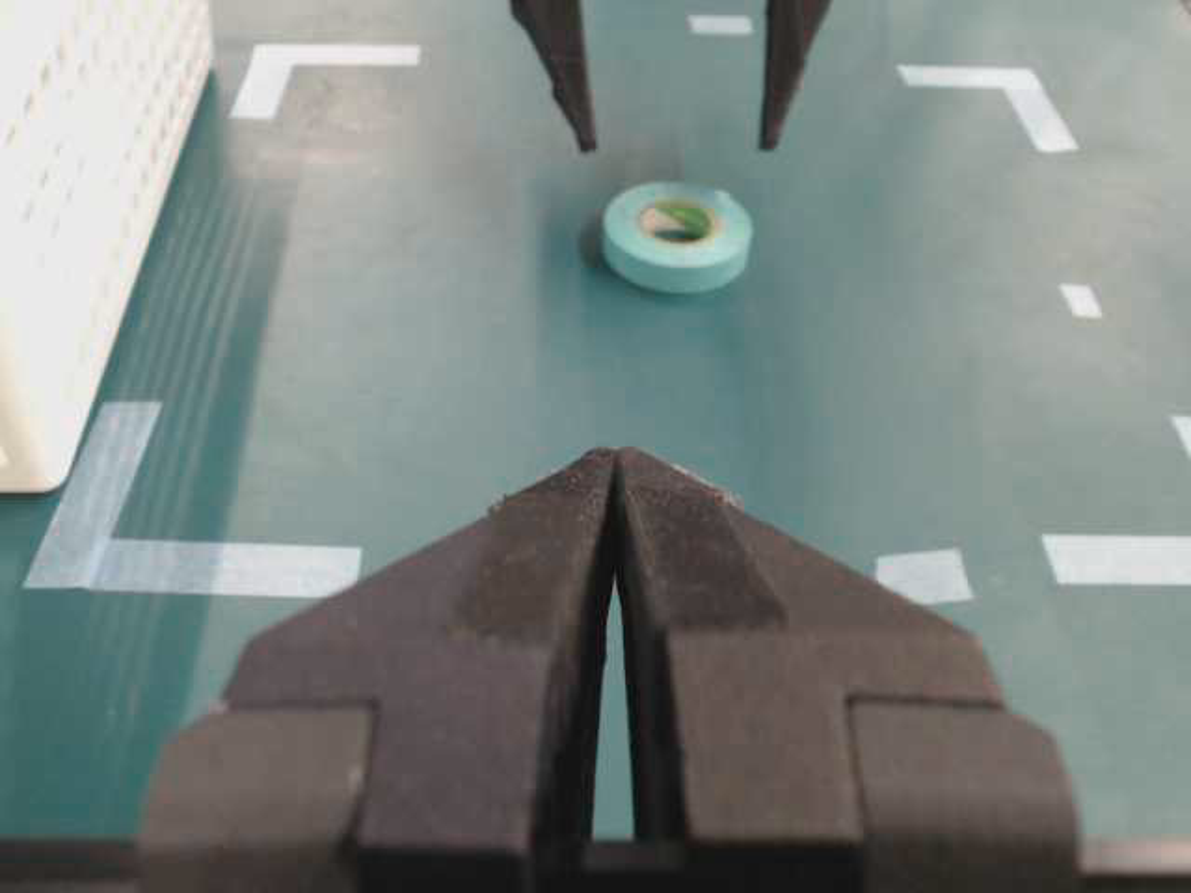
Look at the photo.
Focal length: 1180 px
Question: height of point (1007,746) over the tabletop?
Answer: about 20.3 cm

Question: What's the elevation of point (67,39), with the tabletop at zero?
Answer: about 10.0 cm

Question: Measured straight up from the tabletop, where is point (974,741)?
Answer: about 20.3 cm

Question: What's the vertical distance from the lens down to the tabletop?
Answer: about 25.7 cm

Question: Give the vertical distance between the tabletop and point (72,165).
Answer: about 7.0 cm

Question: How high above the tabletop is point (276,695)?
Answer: about 20.1 cm

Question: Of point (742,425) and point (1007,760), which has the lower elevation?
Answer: point (742,425)

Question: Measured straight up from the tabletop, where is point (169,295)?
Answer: about 0.0 cm

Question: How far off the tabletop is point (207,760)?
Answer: about 20.1 cm

